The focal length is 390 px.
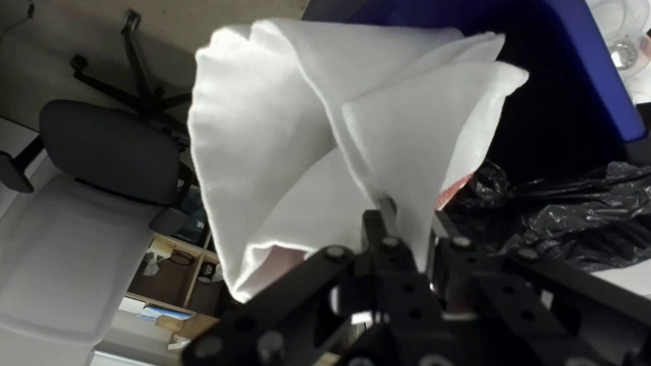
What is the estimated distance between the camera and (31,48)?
5.983 feet

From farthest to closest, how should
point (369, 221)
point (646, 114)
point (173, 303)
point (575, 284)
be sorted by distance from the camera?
point (173, 303) > point (646, 114) > point (369, 221) > point (575, 284)

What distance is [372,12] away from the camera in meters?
0.236

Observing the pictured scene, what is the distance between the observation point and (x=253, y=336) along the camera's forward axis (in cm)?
8.7

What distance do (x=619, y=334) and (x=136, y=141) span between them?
1.630 metres

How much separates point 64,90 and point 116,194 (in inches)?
28.65

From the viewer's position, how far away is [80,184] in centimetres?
170.3

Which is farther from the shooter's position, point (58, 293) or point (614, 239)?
point (58, 293)

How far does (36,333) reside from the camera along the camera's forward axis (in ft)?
4.615

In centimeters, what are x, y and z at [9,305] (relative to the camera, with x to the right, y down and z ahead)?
(-113.9, 44.4, 141.0)

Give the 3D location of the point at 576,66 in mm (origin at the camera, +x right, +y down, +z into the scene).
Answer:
(151, -70, 231)

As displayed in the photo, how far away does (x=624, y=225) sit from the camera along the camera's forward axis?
298mm

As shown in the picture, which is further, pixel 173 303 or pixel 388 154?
pixel 173 303

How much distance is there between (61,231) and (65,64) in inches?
33.41

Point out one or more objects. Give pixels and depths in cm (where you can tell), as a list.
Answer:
- bin (598, 60): 21.8 cm
- towel (304, 113)

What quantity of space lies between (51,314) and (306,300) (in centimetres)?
174.3

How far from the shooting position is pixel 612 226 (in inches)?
11.91

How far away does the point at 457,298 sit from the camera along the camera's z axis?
11.6 cm
